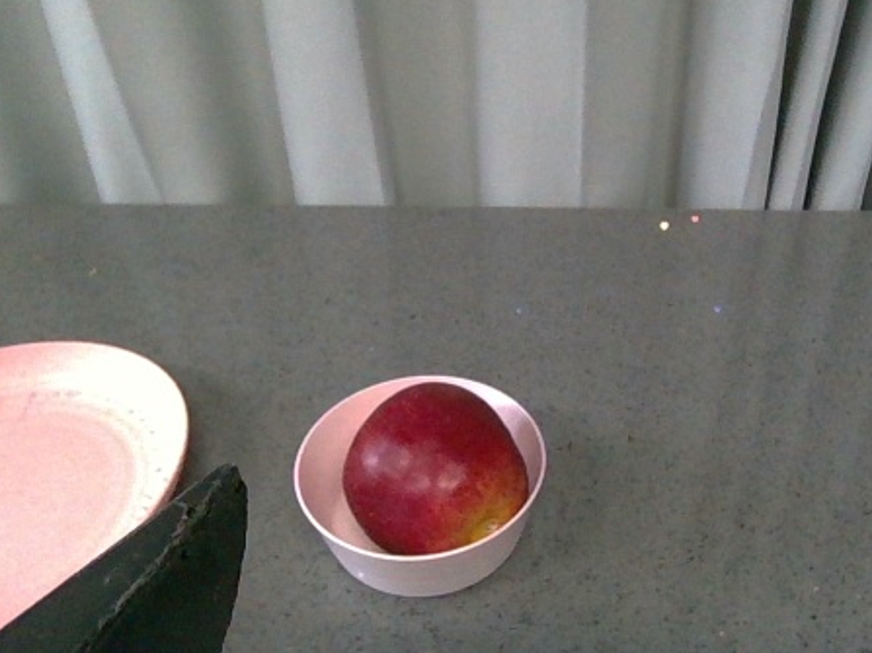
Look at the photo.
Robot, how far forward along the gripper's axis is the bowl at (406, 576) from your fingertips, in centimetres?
16.8 cm
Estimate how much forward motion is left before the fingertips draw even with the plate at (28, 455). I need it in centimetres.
26.5 cm
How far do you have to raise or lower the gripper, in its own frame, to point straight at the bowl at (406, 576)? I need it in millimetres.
down by 209 mm
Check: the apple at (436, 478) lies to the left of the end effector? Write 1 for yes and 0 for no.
1
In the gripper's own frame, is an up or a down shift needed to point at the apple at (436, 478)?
down
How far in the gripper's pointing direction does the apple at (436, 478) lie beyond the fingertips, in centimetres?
18.5 cm
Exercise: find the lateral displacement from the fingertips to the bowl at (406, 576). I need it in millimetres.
left by 53 mm
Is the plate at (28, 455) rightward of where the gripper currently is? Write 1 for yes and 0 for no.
0
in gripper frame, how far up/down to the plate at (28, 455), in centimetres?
down by 22.2 cm
